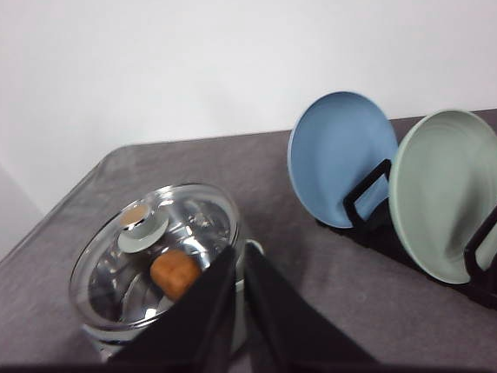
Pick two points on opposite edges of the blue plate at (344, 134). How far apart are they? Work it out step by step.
True size ≈ 18.9 cm
Edge pixels: (305, 206), (369, 100)
Size in pixels = √((369 - 305)² + (206 - 100)²) = 124 px
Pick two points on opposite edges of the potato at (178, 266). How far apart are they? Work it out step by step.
True size ≈ 5.6 cm
Edge pixels: (160, 286), (189, 256)
Size in pixels = √((189 - 160)² + (286 - 256)²) = 42 px
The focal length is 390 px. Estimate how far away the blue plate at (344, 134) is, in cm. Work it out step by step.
Depth = focal length · true size / size in pixels = 390 · 18.9 / 124 = 59.4 cm
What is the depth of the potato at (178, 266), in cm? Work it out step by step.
Depth = focal length · true size / size in pixels = 390 · 5.6 / 42 = 52.0 cm
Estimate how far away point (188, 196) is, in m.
0.60
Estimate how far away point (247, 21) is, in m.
0.79
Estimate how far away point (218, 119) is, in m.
0.98
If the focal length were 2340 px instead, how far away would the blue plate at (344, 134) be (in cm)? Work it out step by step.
Depth = focal length · true size / size in pixels = 2340 · 18.9 / 124 = 356.7 cm
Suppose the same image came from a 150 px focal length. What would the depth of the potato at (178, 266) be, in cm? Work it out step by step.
Depth = focal length · true size / size in pixels = 150 · 5.6 / 42 = 20.0 cm
